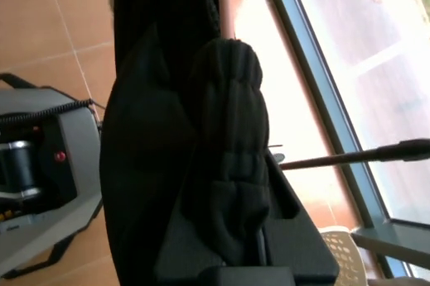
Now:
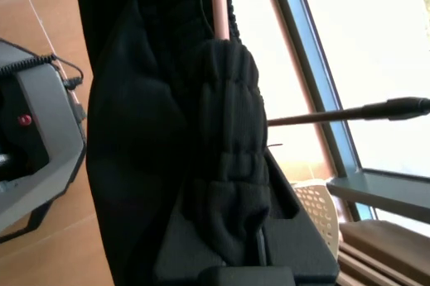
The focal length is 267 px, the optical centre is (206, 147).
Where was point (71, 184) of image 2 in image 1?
[94, 220]
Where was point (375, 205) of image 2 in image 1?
[408, 259]
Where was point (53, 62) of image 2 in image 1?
[90, 106]
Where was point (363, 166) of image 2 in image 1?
[391, 216]
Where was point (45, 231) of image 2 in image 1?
[65, 266]
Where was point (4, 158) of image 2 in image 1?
[36, 191]
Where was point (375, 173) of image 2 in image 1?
[406, 225]
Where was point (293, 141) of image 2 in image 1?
[313, 185]
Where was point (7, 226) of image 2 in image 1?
[30, 258]
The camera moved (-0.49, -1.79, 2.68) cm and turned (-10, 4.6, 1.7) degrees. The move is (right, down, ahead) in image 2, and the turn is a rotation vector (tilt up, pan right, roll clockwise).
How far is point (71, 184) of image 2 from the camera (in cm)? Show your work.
In image 1: (94, 220)
Lens distortion: small
Without the rotation = (94, 220) rotated by (10, -4.6, -1.7) degrees = (74, 177)
Shift in y = 177 - 184 = -7 px, too small to triangulate
Depth by eye ≈ 101.1 cm
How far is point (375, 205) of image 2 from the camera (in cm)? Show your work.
In image 1: (408, 259)
Lens distortion: too large to triangulate
Depth by eye ≈ 103.7 cm
